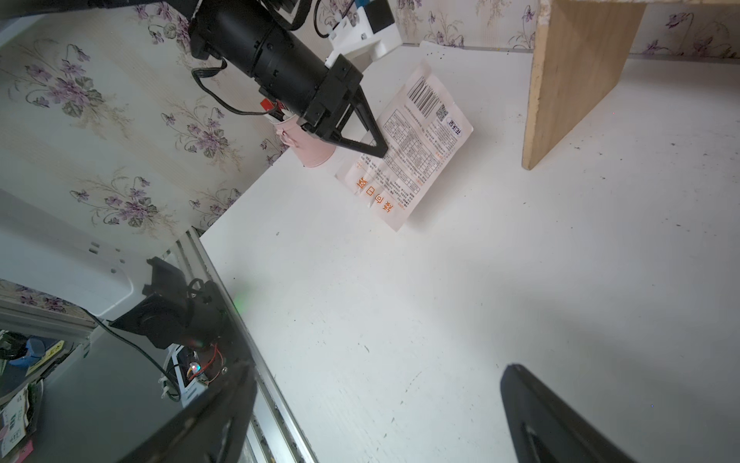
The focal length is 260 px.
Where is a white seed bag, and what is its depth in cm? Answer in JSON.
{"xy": [417, 161], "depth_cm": 33.7}
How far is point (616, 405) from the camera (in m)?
0.23
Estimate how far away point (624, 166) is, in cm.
33.2
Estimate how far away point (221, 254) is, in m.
0.55
